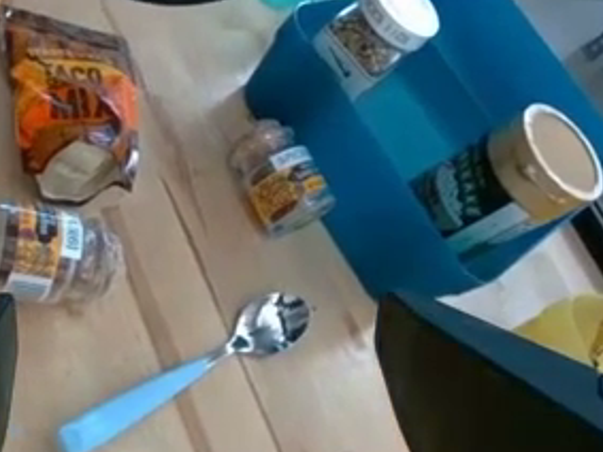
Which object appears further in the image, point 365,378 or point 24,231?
point 365,378

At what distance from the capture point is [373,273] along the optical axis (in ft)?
1.38

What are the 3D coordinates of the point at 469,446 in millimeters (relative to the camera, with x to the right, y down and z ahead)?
(19, 26, 89)

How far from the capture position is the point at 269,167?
0.38 m

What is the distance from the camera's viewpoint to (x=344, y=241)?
427 mm

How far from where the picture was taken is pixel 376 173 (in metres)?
0.39

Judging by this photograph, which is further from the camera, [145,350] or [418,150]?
[418,150]

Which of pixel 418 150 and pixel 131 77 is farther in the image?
pixel 418 150

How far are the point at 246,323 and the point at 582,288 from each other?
1.047ft

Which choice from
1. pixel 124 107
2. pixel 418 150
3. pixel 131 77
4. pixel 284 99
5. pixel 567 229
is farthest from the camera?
pixel 567 229

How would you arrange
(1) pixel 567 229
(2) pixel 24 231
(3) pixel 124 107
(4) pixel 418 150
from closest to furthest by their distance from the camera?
(2) pixel 24 231
(3) pixel 124 107
(4) pixel 418 150
(1) pixel 567 229

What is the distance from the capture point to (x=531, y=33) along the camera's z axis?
0.57m

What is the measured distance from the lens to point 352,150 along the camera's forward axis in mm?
396

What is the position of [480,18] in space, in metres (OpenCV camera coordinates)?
(0.137, -0.165, 0.587)

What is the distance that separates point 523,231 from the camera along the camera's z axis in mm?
410

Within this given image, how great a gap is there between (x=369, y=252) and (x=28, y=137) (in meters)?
0.20

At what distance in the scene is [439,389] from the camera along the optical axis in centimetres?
9.4

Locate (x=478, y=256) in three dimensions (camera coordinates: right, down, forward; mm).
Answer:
(98, 17, 429)

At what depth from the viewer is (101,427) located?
0.28m

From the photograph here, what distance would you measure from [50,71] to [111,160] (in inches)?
2.82

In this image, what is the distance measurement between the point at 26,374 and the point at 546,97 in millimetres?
456

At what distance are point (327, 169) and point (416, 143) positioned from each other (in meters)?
0.14

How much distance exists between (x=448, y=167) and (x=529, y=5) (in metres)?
2.86
